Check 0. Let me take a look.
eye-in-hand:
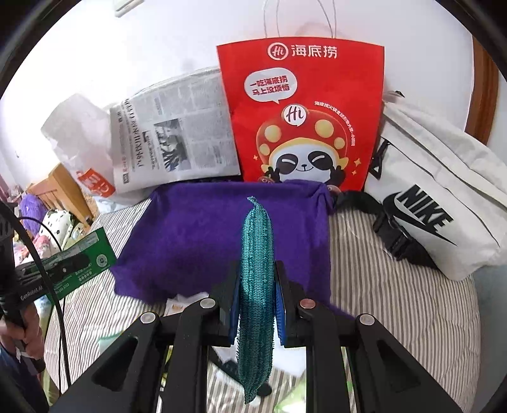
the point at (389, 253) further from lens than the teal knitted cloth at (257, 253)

Yes

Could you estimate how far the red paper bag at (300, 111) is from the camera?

The z-distance from the camera to the red paper bag at (300, 111) is 24.8 cm.

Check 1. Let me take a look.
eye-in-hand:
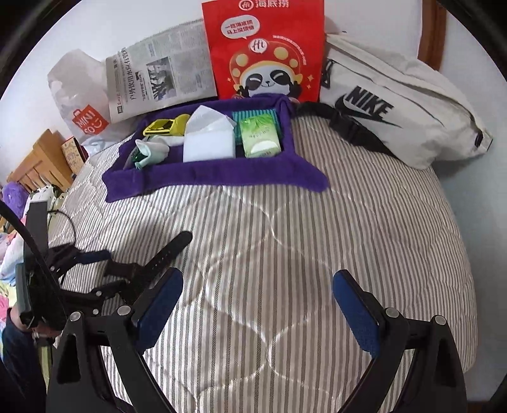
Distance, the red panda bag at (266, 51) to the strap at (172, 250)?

Going straight from the red panda bag at (266, 51) to the strap at (172, 250) covers 39.2 cm.

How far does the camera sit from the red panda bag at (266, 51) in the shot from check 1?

The distance from the camera to the red panda bag at (266, 51) in the shot from check 1 comes out to 28.4 cm.

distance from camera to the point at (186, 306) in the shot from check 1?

The distance from the camera to the point at (186, 306) in the shot from check 1 comes out to 19.8 cm.

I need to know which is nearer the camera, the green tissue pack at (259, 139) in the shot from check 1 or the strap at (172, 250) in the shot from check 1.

Of the two, the green tissue pack at (259, 139) in the shot from check 1 and the strap at (172, 250) in the shot from check 1, the one nearest the camera is the strap.

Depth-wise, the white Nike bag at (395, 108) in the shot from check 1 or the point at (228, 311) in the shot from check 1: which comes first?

Of the two, the white Nike bag at (395, 108) in the shot from check 1 and the point at (228, 311) in the shot from check 1, the one nearest the camera is the point at (228, 311) in the shot from check 1.

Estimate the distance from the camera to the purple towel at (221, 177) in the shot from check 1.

The distance from the camera to the purple towel at (221, 177) in the shot from check 1 is 27.8 cm.

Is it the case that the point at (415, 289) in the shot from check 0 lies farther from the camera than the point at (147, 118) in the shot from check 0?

No

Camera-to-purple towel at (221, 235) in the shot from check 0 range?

Measured from the camera, the purple towel at (221, 235) in the shot from check 0 is 32.4 cm away.

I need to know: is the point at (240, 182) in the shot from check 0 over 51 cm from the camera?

No

